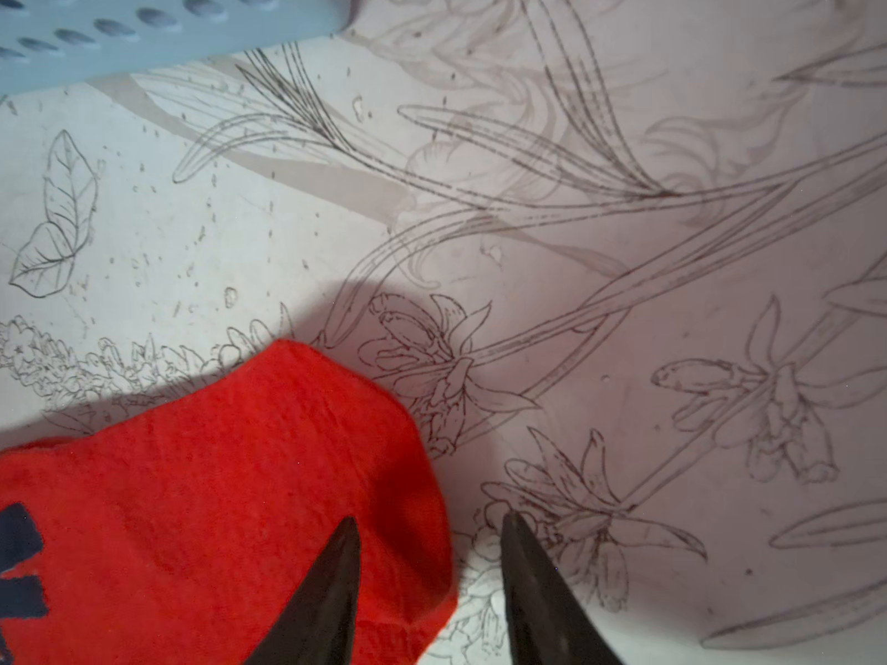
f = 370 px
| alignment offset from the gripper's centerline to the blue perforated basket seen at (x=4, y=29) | 11.4 centimetres left, 11.0 centimetres up |
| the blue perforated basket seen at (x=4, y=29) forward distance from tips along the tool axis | 5.9 centimetres |
